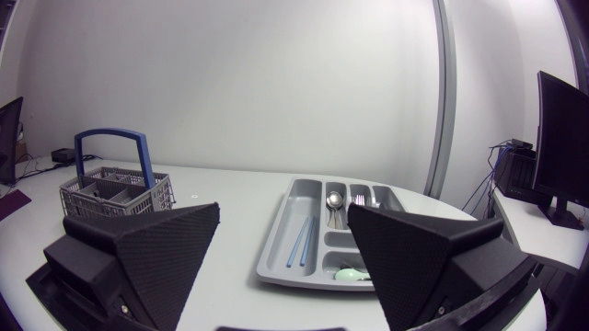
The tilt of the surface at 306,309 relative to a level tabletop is 0°.
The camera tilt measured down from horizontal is 16°.
